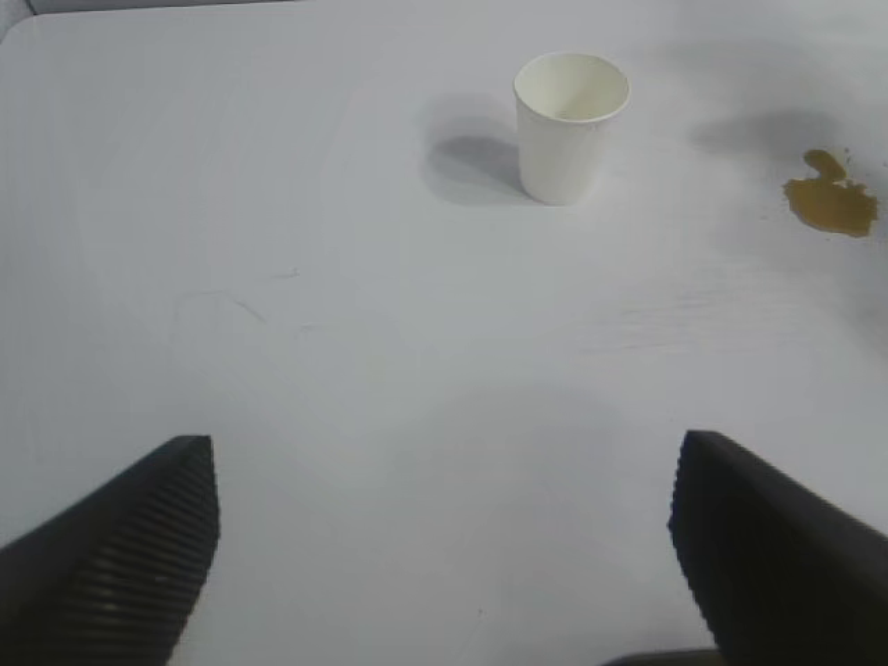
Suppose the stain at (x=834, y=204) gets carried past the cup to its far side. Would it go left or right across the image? left
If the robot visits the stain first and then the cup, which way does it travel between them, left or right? left
